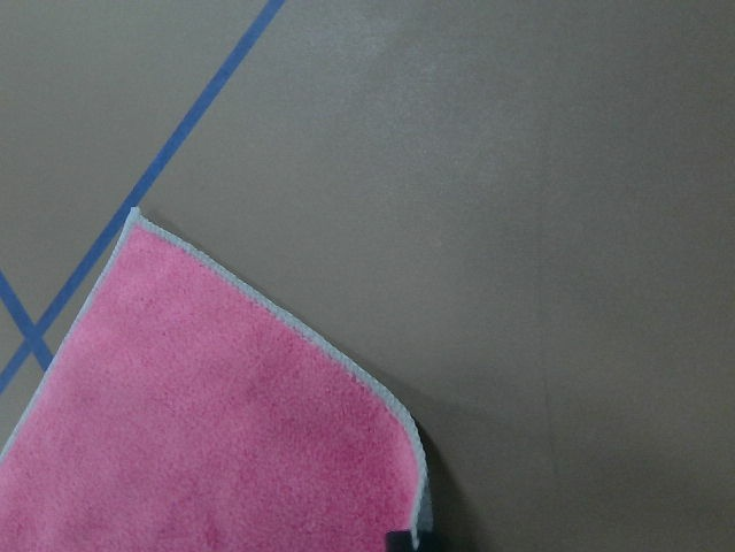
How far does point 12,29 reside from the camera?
386 millimetres

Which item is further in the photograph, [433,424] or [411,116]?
[411,116]

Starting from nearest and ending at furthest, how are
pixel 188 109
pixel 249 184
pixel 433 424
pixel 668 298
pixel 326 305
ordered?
pixel 668 298 → pixel 433 424 → pixel 326 305 → pixel 249 184 → pixel 188 109

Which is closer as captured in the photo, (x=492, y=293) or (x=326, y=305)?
(x=492, y=293)

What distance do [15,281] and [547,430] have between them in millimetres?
315

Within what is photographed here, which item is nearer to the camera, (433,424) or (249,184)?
(433,424)

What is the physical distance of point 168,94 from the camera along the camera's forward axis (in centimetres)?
30.1

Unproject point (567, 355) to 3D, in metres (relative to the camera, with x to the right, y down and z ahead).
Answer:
(0.072, 0.029, 0.189)

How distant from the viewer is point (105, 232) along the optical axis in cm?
30.0

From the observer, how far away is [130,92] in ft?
1.035

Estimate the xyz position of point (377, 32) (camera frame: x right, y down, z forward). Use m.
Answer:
(0.005, -0.114, 0.251)

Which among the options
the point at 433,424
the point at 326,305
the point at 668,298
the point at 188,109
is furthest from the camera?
the point at 188,109

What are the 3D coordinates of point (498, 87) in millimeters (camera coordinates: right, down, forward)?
(55, -78, 221)

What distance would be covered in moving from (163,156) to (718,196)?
261 millimetres

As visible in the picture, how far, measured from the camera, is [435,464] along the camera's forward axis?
20.0cm

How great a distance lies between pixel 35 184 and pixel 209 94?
0.459ft

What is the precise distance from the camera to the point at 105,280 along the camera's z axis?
28.7 cm

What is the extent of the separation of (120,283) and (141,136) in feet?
0.284

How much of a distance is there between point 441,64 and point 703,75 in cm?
10.1

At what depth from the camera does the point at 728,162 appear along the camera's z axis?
7.11 inches

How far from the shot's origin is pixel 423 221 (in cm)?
22.2

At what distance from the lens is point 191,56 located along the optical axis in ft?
0.985

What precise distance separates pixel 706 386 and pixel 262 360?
169mm
